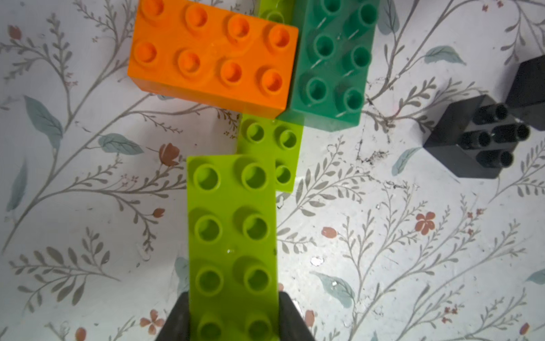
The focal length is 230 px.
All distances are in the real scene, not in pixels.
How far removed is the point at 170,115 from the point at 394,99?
128 millimetres

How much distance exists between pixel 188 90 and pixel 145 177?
0.170 ft

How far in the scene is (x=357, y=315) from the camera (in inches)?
5.70

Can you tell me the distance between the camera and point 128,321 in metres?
0.112

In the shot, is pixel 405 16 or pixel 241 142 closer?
pixel 241 142

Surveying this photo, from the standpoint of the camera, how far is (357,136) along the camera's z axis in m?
0.141

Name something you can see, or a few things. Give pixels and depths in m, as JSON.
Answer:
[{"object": "dark green brick", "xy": [333, 50], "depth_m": 0.095}, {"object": "orange brick", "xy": [213, 57], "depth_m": 0.090}, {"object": "lime-green oblong studded plastic brick", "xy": [233, 240], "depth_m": 0.074}]

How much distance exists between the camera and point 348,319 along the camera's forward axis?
0.470 ft

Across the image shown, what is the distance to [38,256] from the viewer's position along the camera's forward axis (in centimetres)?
10.1

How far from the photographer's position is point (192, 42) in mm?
89

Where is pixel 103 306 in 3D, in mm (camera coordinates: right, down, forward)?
(-91, 69, 109)

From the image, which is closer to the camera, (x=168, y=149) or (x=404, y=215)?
(x=168, y=149)

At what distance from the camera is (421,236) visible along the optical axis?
6.03 inches

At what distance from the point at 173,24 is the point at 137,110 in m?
0.047

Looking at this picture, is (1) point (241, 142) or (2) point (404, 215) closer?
(1) point (241, 142)

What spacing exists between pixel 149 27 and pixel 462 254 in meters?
0.207

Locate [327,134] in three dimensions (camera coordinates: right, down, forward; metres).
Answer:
(0.030, -0.019, 0.136)

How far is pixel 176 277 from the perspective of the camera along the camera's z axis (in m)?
0.118
